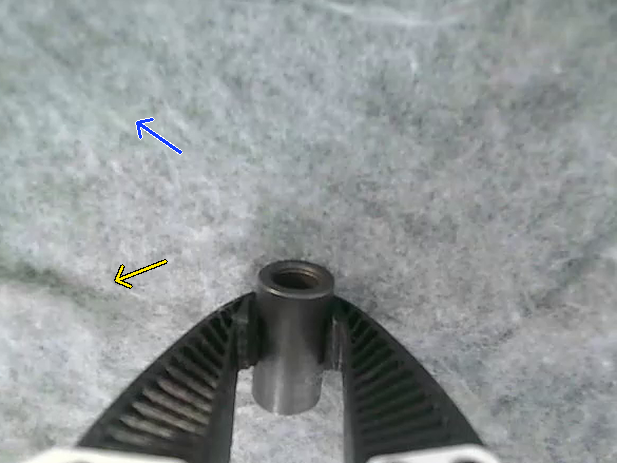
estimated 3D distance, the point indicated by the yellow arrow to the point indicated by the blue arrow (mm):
40
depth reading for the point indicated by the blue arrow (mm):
105
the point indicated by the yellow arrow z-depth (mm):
119
